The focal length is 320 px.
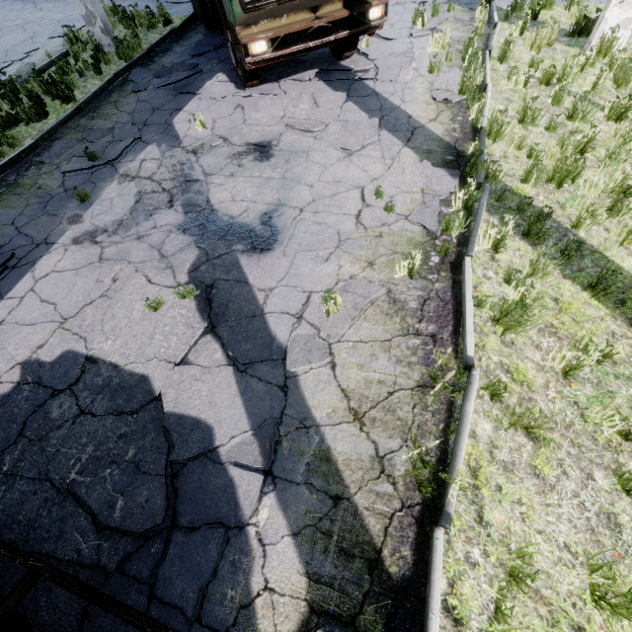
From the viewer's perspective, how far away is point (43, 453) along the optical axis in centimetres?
341

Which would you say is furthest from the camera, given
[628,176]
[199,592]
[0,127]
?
[0,127]

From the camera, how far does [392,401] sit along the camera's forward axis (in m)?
3.31

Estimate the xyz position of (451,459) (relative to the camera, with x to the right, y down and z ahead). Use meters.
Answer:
(1.26, 1.33, 2.92)

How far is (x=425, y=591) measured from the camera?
2.52 meters

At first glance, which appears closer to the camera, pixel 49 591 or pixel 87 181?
pixel 49 591

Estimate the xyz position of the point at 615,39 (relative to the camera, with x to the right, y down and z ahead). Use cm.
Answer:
(574, -531, 605)

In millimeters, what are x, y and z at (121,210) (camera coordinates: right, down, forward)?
(-3358, -1820, 5469)

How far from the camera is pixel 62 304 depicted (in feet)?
14.7

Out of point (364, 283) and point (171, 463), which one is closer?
point (171, 463)

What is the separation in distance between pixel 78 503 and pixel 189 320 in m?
2.12

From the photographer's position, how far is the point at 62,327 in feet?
14.0

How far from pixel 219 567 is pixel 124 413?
189cm

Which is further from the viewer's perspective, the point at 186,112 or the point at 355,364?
the point at 186,112

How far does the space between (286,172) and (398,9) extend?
759 cm

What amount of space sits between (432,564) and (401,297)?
264cm

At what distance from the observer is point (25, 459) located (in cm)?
340

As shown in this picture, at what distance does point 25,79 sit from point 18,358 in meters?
8.56

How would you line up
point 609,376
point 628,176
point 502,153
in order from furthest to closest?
1. point 502,153
2. point 628,176
3. point 609,376

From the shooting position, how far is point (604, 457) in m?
2.86

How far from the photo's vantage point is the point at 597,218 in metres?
4.29

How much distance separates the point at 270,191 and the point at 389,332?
10.6 feet

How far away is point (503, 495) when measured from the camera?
9.15 ft
